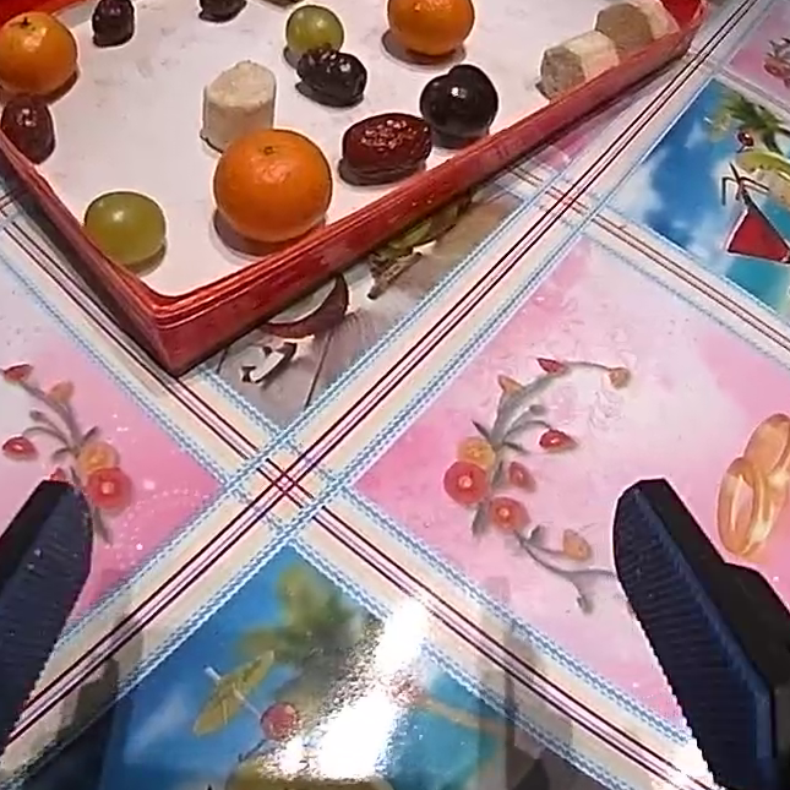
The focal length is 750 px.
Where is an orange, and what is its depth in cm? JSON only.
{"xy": [272, 178], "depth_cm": 21.9}
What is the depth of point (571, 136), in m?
0.28
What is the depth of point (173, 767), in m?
0.14
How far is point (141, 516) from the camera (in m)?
0.18
